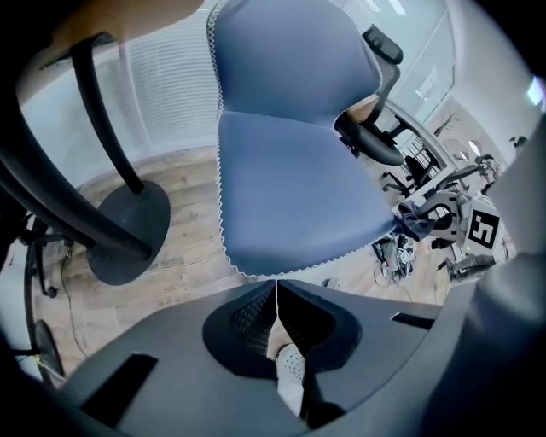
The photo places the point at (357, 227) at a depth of 198 mm.
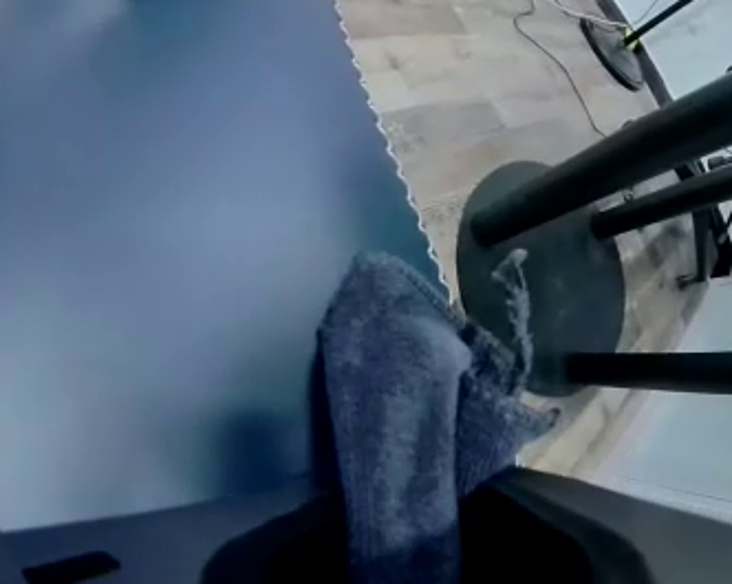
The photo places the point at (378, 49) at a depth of 635 mm.
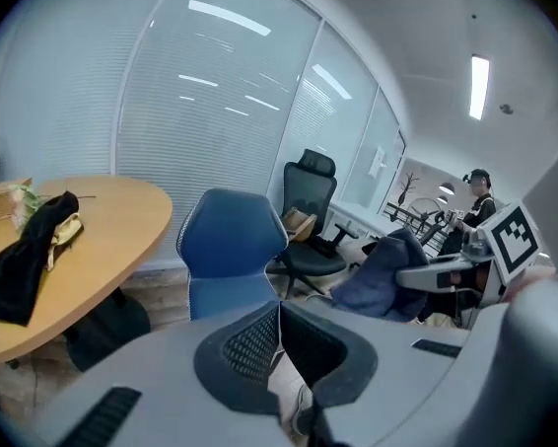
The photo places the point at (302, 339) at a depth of 78 mm.
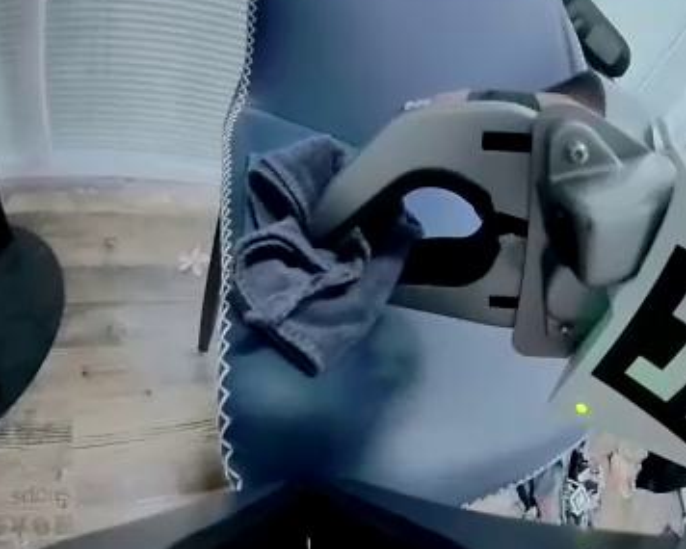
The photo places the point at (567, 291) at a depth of 87 mm.
